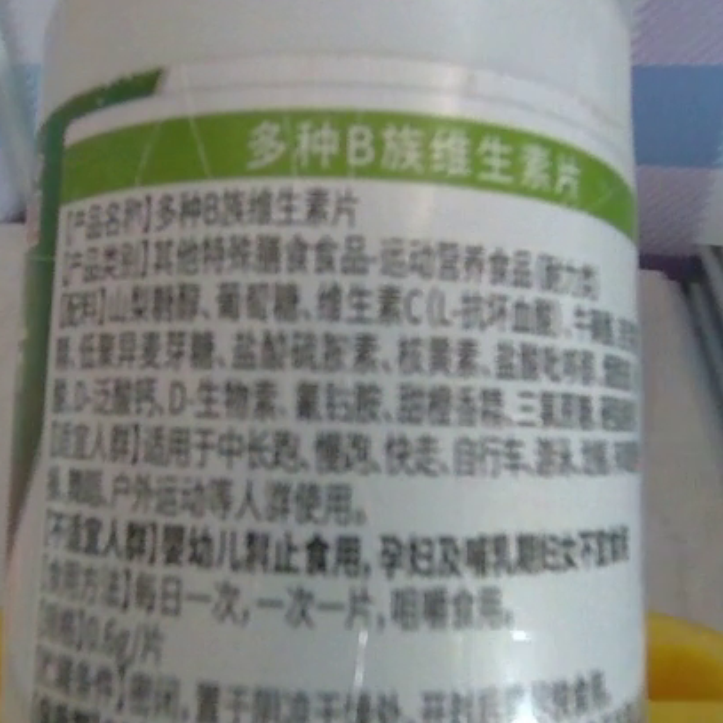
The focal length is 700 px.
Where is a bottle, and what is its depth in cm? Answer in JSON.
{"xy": [327, 516], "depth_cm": 4.1}
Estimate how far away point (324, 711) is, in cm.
3.9
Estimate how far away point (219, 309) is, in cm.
4.3
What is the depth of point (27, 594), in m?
0.050
